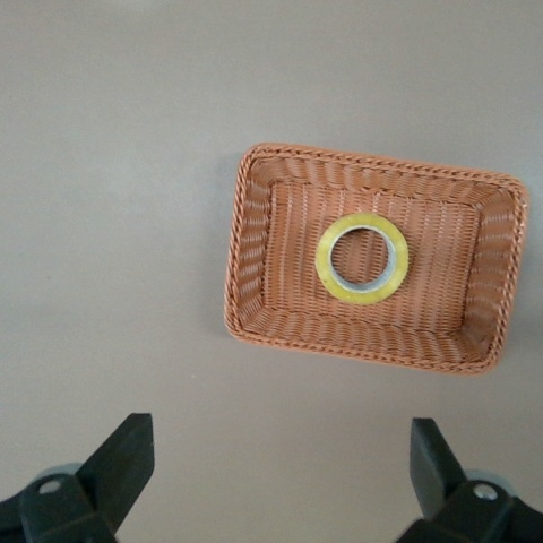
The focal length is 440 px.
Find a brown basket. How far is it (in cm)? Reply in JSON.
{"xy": [460, 217], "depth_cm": 56.8}
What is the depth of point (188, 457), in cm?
64.2
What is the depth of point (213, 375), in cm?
62.3
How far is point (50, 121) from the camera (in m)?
0.591
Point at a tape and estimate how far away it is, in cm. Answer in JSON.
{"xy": [353, 293], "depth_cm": 53.9}
